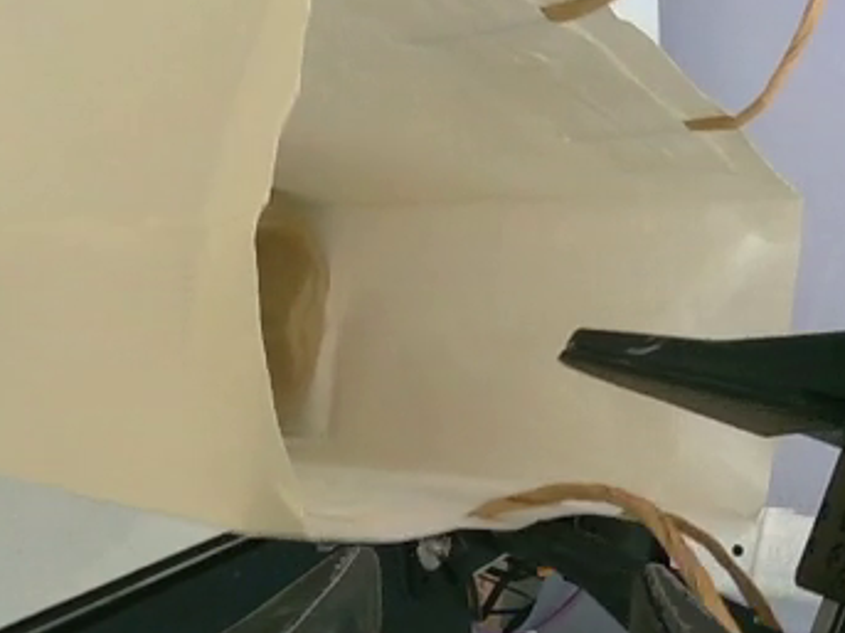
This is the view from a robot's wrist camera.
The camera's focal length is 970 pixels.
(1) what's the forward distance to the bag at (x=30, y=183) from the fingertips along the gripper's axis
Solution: The bag at (x=30, y=183): 74 millimetres.
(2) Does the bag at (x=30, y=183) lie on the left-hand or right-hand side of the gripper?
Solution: left
